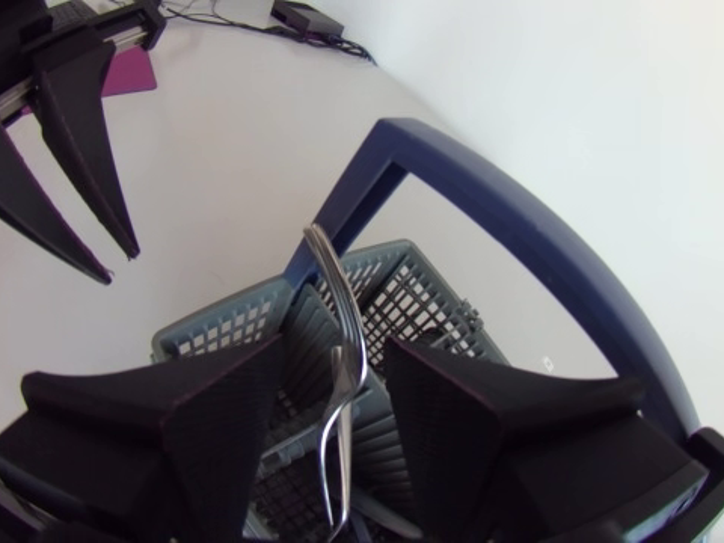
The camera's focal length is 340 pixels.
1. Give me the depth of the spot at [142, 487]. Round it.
4 cm
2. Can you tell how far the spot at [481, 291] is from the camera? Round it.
39 cm
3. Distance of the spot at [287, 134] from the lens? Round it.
43 cm
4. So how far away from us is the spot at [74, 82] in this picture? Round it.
7 cm
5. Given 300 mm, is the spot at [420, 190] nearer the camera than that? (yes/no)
no
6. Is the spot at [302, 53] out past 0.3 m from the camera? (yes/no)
yes
